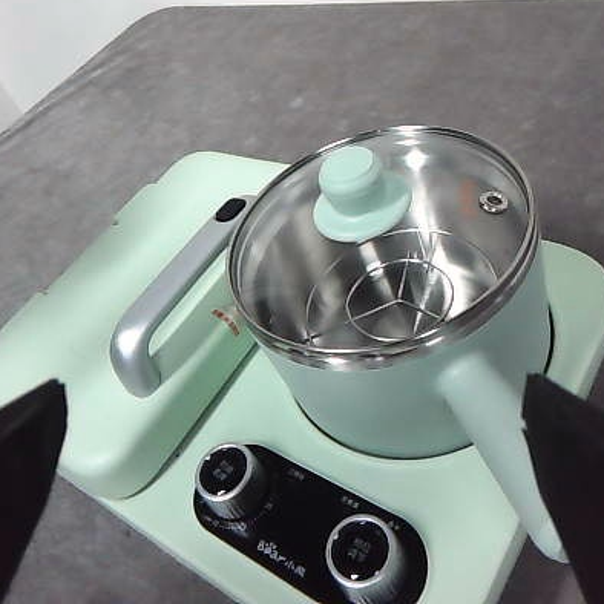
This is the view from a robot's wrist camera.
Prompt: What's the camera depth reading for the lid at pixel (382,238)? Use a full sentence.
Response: The lid at pixel (382,238) has a depth from the camera of 0.349 meters.

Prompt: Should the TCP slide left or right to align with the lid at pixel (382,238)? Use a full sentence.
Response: With respect to the fingers, the lid at pixel (382,238) is located on the right.

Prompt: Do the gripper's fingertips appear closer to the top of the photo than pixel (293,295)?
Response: No.

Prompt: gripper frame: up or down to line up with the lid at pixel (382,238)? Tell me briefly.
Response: It's down.

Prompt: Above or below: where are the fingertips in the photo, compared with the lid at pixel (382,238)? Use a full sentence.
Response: The fingertips appear below the lid at pixel (382,238) in the photo.

